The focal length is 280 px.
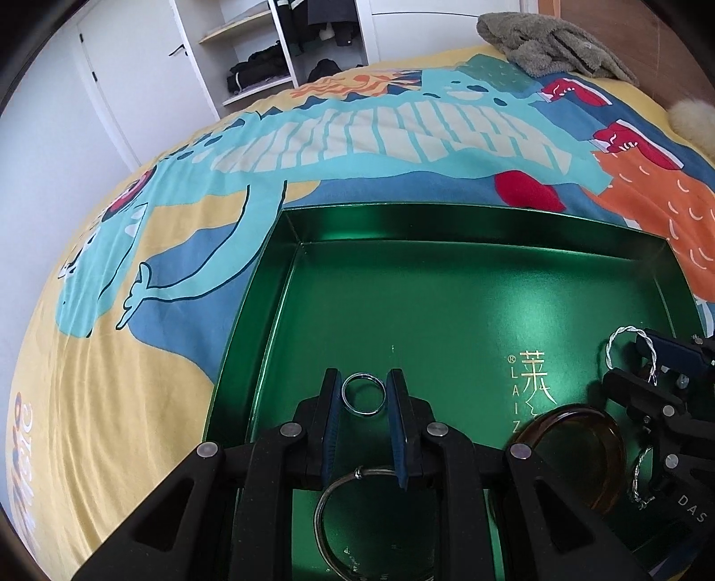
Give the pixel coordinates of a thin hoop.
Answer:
[333,513]

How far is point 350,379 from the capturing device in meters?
0.13

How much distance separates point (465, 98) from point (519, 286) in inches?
14.17

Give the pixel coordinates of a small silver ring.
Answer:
(363, 395)

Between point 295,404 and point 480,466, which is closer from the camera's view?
point 480,466

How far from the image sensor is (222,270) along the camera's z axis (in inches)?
7.51

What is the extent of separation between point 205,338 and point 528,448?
18.3cm

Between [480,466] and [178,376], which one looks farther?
[178,376]

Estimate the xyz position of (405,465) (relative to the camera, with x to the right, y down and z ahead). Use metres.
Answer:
(0.012, 0.046, 0.069)

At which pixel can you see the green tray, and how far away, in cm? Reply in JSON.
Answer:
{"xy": [402, 304], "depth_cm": 15.3}

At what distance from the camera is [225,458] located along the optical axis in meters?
0.07

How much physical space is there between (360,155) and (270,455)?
24.7 cm

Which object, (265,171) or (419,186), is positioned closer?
(419,186)

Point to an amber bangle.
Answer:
(576,452)

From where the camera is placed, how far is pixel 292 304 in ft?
0.54

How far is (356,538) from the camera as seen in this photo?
92 mm

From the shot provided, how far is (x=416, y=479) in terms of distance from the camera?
0.215 ft

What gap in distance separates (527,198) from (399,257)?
0.379 ft

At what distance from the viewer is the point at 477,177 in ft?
0.62

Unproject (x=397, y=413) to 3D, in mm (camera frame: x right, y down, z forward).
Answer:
(11, 37, 89)

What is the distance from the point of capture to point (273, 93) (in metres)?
0.99
